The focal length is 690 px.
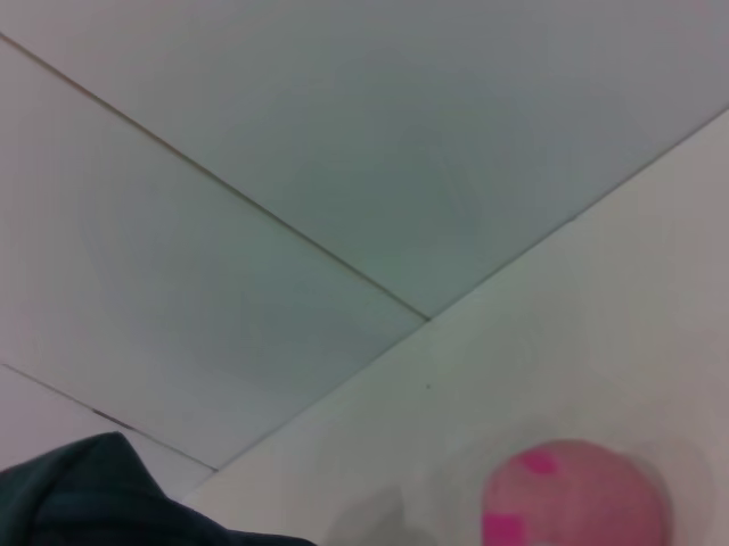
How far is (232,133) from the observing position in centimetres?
43.8

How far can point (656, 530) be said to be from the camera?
0.780 feet

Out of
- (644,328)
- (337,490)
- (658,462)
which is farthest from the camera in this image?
(337,490)

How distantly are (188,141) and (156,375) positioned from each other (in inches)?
11.26

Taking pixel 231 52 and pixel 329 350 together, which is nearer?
pixel 231 52

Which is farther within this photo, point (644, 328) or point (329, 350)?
point (329, 350)

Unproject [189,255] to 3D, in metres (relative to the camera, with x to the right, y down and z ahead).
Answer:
(-0.139, -0.016, 0.527)

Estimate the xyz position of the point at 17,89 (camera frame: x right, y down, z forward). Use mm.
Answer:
(-226, -119, 444)

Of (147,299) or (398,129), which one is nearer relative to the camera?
(398,129)

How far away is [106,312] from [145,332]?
3.7 centimetres

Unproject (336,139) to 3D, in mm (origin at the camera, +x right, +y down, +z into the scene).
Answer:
(-22, -85, 427)

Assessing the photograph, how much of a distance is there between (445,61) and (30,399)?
582 mm

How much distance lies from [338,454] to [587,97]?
0.316 meters

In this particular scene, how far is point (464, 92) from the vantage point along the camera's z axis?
0.390 metres

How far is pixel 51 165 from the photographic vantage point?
0.485 meters

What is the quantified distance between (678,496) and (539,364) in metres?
0.129

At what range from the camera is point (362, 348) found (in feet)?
1.875

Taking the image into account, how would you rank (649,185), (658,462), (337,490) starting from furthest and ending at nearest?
1. (337,490)
2. (649,185)
3. (658,462)

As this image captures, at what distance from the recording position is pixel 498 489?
0.824 feet

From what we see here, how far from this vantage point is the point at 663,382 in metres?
0.289

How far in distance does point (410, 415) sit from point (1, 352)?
43.4cm

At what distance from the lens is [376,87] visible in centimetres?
39.7

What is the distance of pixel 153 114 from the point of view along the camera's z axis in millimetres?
439
